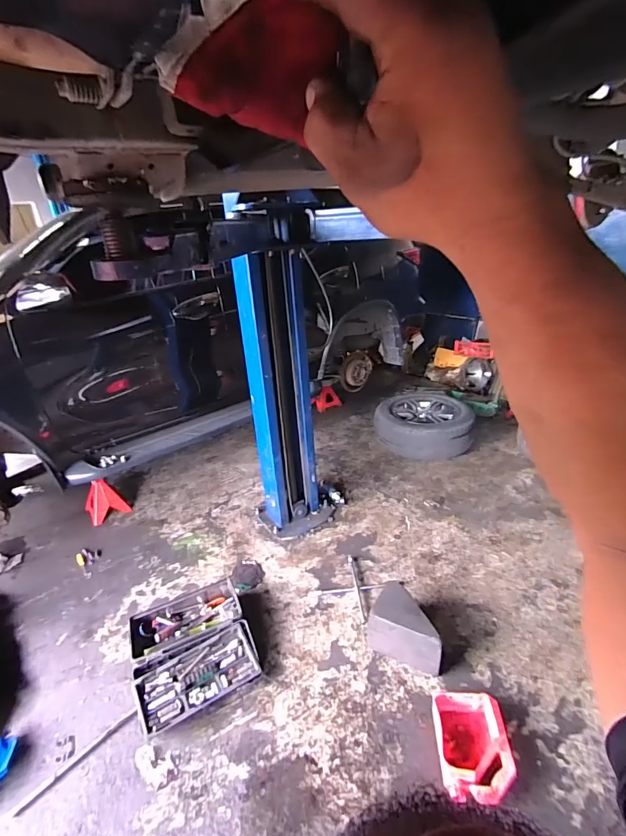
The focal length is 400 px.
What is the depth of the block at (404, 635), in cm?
153.9
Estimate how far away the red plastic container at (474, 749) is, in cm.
125.7
